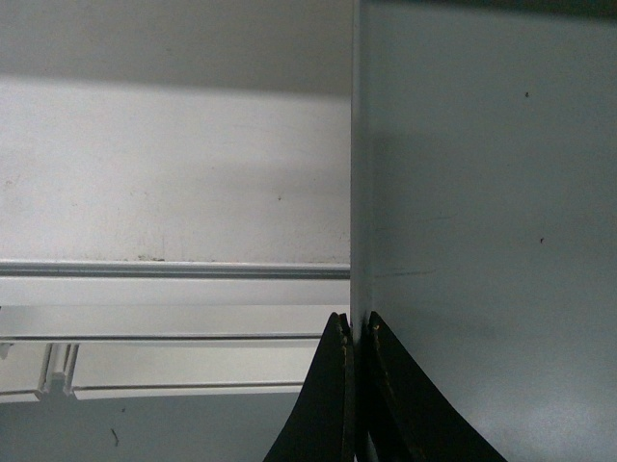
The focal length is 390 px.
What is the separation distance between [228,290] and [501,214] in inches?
6.40

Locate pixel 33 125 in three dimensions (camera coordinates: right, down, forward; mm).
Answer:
(-183, -74, 250)

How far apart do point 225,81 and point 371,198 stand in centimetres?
21.8

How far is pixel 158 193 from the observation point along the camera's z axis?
0.786 feet

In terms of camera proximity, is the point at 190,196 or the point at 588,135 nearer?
the point at 588,135

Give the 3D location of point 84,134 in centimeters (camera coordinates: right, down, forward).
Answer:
(-15.1, -6.9, 25.1)

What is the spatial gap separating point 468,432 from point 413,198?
68 millimetres

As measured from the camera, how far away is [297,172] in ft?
0.843

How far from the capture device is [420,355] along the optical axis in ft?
0.350

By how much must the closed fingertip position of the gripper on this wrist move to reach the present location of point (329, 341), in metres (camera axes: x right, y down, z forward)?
(-0.006, -0.001, -0.016)

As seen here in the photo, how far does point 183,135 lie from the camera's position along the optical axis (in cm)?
25.9

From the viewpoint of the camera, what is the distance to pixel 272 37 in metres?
0.308

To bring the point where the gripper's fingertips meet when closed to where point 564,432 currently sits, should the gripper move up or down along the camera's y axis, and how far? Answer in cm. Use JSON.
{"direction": "down", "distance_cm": 2.9}

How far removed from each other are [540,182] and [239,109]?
0.209m

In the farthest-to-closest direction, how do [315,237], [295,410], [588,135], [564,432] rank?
[315,237], [588,135], [564,432], [295,410]

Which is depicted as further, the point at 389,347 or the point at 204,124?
the point at 204,124

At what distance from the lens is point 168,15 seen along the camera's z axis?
12.01 inches

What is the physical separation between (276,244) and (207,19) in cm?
20.3

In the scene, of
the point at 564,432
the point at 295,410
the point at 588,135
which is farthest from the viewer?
the point at 588,135

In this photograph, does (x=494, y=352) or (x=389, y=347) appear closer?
(x=389, y=347)

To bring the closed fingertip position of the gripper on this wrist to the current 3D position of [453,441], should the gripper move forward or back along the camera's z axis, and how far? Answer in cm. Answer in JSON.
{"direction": "back", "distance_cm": 3.8}

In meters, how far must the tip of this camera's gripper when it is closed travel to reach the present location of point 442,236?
0.040

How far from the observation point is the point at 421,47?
0.122 meters

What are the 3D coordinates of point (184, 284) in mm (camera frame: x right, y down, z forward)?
(-78, 26, 228)

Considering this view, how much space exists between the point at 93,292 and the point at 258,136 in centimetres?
14.1

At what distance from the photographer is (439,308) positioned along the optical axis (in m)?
0.110

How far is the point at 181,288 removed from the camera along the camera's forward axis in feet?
0.752
